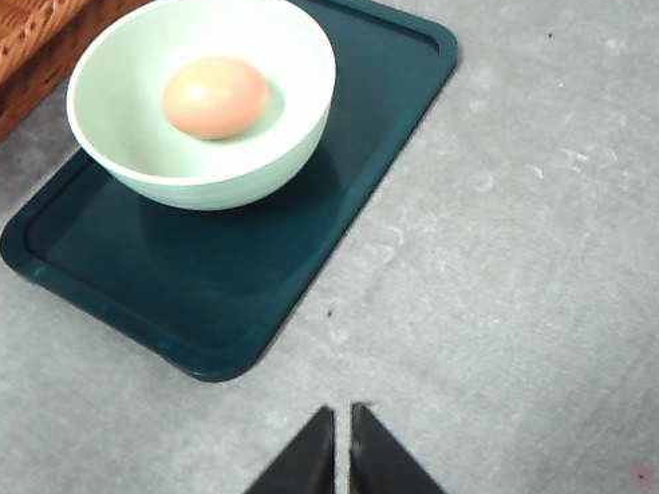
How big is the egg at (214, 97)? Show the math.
Actual size ≈ 5.8 cm
Opposite edges: (169, 120), (261, 74)
Size in pixels = sqrt((261 - 169)^2 + (120 - 74)^2) = 103 px
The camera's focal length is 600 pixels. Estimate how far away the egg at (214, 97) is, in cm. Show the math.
Depth = focal length * actual size / size in pixels = 600 * 5.8 / 103 = 33.8 cm
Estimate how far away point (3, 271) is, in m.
0.329
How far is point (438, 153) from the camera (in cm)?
35.4
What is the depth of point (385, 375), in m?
0.293
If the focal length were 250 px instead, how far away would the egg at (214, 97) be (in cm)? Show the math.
Depth = focal length * actual size / size in pixels = 250 * 5.8 / 103 = 14.1 cm
